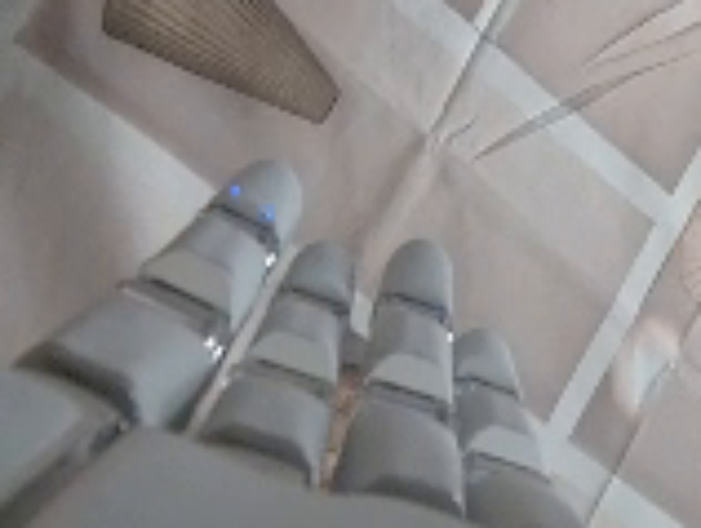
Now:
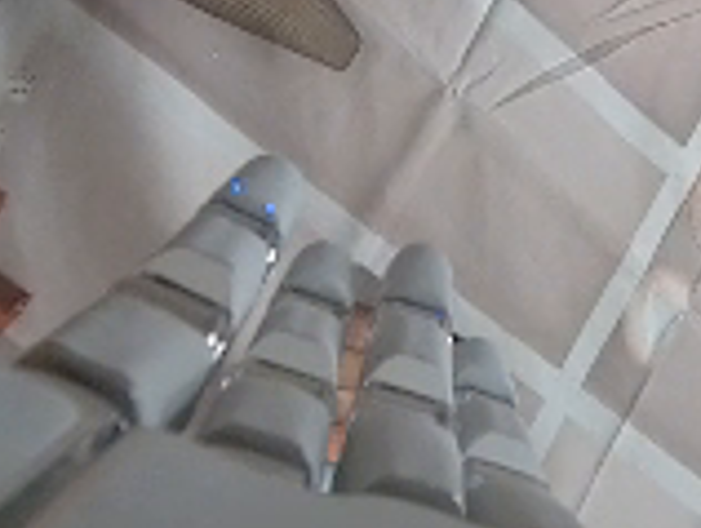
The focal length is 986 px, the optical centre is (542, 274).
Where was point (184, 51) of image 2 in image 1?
[155, 107]
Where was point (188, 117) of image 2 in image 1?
[160, 175]
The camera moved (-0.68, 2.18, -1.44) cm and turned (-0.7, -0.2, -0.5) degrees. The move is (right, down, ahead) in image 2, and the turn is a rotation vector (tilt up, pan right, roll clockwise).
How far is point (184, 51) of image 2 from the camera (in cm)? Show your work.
In image 1: (155, 107)
Lens distortion: small, but non-square pixels can throw off triangulation
Depth ~ 52.0 cm
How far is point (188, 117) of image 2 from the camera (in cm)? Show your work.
In image 1: (160, 175)
Lens distortion: small, but non-square pixels can throw off triangulation
Depth ~ 52.3 cm
